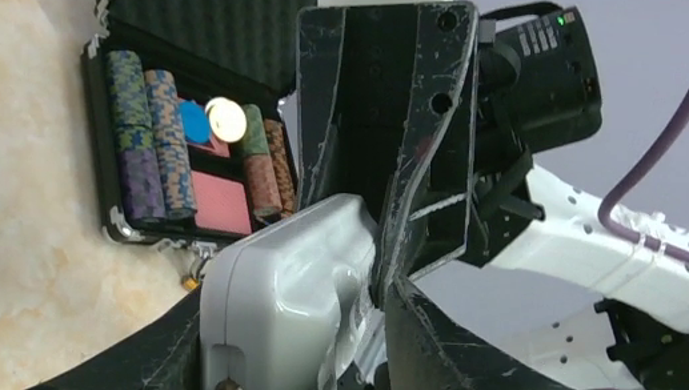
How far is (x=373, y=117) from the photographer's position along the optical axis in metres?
0.25

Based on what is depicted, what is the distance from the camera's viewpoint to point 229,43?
677 millimetres

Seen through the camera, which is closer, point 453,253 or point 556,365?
point 453,253

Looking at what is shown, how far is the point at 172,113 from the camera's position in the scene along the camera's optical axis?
57.8 centimetres

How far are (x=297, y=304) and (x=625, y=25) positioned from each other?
730 mm

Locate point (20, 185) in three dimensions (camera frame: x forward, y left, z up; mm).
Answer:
(455, 266, 8)

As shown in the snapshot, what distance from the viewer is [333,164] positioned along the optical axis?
227mm

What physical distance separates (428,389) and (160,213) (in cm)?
47.1

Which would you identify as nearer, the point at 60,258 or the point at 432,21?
the point at 432,21

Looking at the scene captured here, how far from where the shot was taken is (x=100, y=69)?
540 mm

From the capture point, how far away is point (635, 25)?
706 millimetres

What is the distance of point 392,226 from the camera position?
0.626 ft

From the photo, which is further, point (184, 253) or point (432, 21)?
point (184, 253)

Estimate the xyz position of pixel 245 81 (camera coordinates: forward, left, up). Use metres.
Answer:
(0.731, 0.127, 0.144)

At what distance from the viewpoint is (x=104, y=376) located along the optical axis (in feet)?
0.26

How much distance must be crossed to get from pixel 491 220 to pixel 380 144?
5.46 inches

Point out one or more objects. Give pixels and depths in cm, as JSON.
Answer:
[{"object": "pink block", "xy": [220, 201], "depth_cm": 63.1}]

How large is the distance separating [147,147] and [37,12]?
6.73 inches
